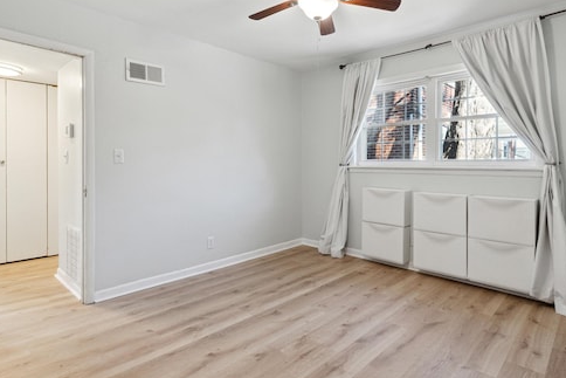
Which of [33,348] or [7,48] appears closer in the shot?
[33,348]

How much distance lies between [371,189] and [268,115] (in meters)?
1.67

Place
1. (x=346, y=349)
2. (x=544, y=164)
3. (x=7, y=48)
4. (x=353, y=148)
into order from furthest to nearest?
(x=353, y=148) → (x=7, y=48) → (x=544, y=164) → (x=346, y=349)

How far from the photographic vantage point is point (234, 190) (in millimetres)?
4071

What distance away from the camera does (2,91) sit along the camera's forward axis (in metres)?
4.32

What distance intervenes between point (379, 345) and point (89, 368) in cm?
176

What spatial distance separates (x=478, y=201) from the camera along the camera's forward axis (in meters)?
2.96

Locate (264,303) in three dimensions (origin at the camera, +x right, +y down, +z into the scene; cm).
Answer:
(-14, 98, 290)

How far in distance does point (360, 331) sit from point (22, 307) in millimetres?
2795

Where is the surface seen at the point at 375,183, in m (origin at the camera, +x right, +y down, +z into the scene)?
(1.16, -0.08, 3.96)

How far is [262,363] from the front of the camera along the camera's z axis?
6.72 feet

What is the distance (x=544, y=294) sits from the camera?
262 centimetres

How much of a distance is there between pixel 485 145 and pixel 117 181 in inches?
140

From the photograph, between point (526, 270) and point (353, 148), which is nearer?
point (526, 270)

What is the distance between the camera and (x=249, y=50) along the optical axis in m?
3.87

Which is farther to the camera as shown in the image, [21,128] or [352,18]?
[21,128]

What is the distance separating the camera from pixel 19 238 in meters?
4.53

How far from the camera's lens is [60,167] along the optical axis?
3813mm

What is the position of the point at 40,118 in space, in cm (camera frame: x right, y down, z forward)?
(-320, -95, 462)

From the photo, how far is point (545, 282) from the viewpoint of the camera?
2.63 metres

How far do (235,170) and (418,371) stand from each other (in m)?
2.86

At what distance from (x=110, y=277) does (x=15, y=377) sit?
3.78 feet

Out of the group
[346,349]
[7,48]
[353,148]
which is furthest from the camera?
[353,148]
